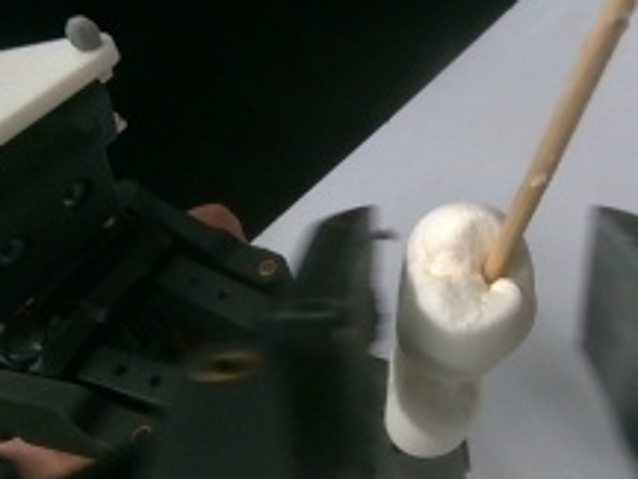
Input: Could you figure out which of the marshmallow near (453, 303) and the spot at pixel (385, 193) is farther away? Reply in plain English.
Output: Probably the spot at pixel (385, 193).
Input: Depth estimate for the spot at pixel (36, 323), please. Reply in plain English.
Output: Somewhere near 161 millimeters.
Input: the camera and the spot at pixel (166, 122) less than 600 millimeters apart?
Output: no
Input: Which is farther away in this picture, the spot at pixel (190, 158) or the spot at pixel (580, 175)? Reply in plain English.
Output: Probably the spot at pixel (190, 158).
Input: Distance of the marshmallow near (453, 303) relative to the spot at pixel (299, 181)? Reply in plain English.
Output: Estimated: 1111 millimeters.
